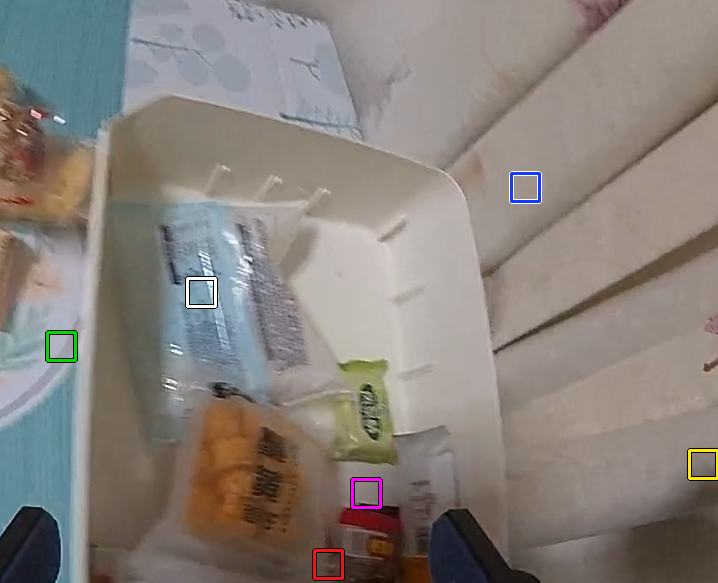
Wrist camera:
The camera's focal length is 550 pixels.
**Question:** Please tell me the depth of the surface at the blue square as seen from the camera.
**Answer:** Roughly 32.2 cm.

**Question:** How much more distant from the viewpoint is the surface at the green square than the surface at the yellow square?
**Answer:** Roughly 7.1 cm.

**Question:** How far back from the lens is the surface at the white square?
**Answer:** Roughly 30.4 cm.

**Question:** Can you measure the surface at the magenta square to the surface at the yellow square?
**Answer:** Roughly 22.1 cm.

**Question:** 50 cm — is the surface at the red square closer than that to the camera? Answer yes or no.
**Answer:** Yes.

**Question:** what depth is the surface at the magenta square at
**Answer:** Roughly 34.8 cm.

